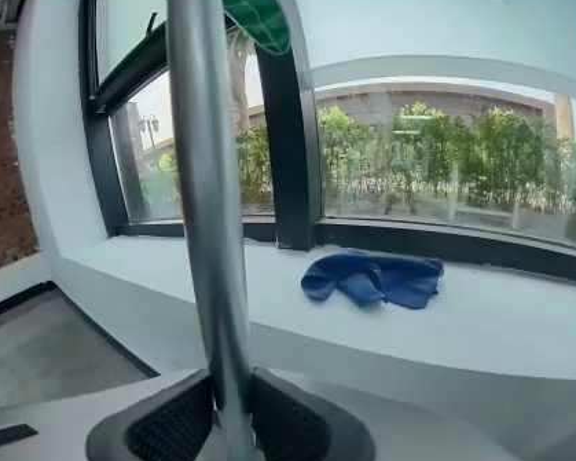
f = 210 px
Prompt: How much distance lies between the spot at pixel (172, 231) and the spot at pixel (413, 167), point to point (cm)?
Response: 73.0

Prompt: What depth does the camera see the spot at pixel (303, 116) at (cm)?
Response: 39.5

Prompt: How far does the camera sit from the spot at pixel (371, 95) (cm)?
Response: 43.3

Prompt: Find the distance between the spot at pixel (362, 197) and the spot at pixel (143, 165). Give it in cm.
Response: 84.5

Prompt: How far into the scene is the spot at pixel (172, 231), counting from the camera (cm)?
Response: 65.9

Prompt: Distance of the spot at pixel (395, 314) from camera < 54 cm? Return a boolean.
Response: True

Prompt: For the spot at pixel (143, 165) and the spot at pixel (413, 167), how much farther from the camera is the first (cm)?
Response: 30.1

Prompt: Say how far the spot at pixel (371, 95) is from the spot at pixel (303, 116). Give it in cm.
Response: 17.9

